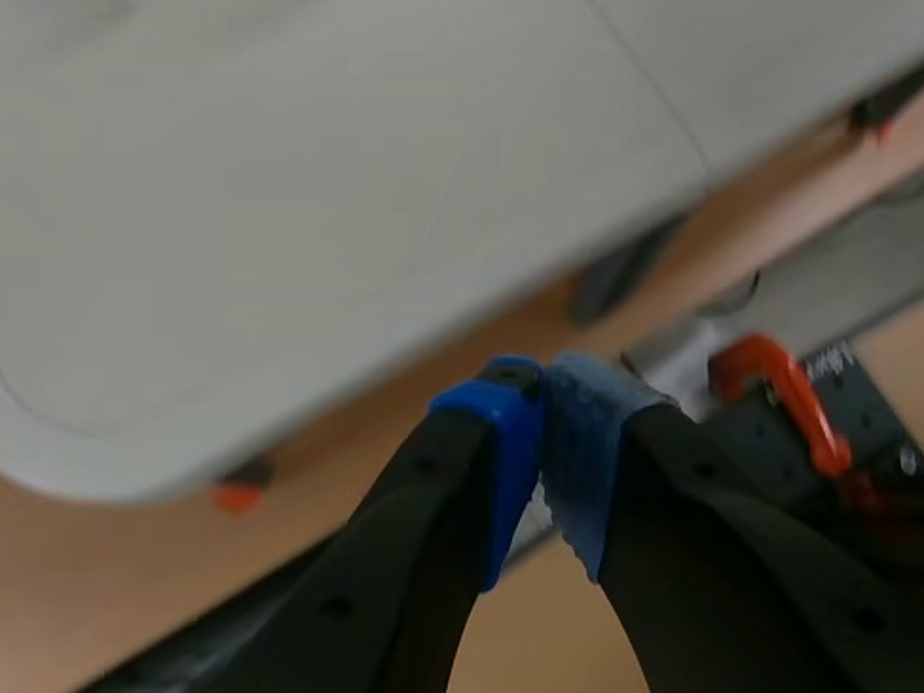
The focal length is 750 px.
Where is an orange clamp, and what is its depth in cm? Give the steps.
Position in the image: (801, 399)
Endpoints: (727, 347), (848, 468)
Span in the image = sqrt((848 - 727)^2 + (468 - 347)^2) = 171 px
Real span ≈ 10.5 cm
Distance from the camera = focal length * real span / span in the image = 750 * 10.5 / 171 = 46.1 cm
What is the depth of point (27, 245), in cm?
26.2
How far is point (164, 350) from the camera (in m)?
0.256
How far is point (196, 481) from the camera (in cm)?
25.9
